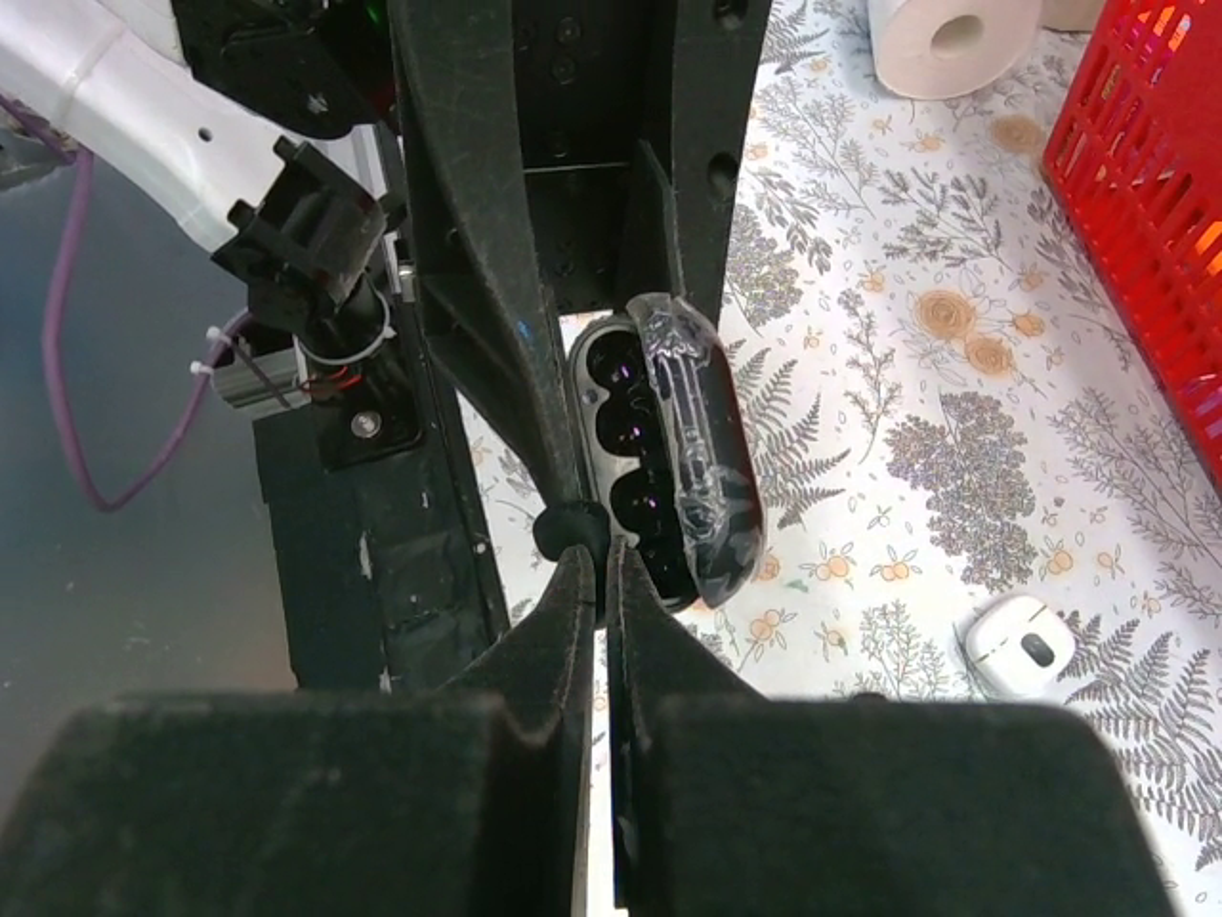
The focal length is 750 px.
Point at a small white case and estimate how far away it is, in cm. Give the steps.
Position in the image: (1020, 644)
Endpoints: (985, 682), (1052, 614)
Size in pixels = √((1052 − 985)² + (682 − 614)²) = 95 px
Real size ≈ 5.2 cm
Distance from the camera = focal length × real size ÷ size in pixels = 750 × 5.2 ÷ 95 = 41.1 cm
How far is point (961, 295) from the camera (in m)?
0.52
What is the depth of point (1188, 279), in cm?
42.7
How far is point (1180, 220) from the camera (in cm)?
42.5
